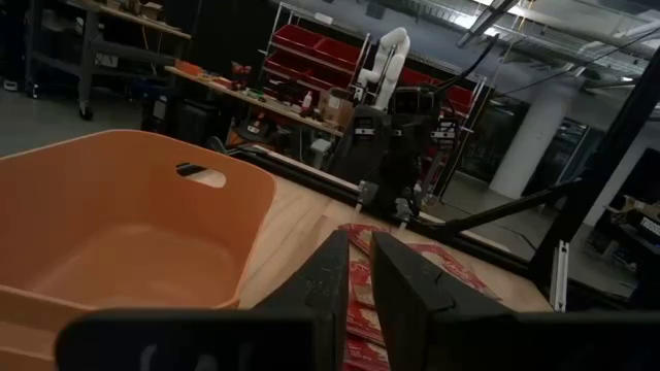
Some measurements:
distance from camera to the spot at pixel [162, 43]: 3.39 m
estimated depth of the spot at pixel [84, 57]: 2.94 m
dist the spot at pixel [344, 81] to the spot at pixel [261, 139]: 1.07 m
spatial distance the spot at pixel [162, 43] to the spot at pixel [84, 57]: 0.73 m
